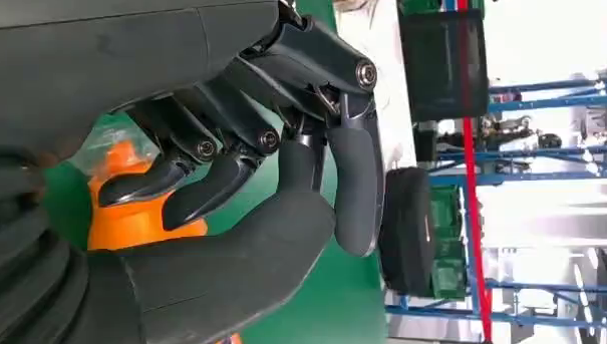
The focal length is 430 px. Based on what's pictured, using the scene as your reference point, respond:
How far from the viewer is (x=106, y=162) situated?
32.6 centimetres

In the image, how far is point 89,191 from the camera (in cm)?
32.9

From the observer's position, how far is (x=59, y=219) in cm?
31.5

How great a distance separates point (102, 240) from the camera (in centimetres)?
31.4

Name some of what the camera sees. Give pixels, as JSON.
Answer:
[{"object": "orange bottle", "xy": [125, 220]}]
